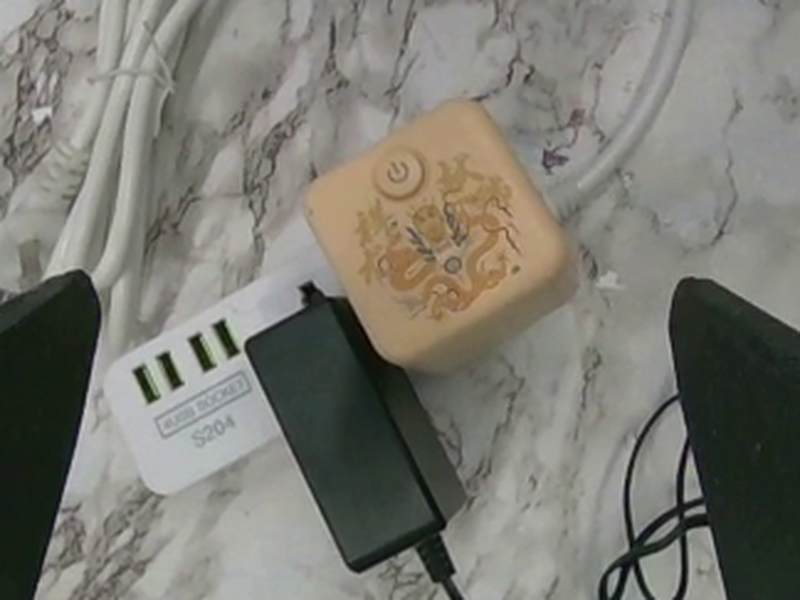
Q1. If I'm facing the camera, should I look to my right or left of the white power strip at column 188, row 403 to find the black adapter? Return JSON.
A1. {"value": "left"}

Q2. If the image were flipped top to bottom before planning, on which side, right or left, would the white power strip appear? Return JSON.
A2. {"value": "left"}

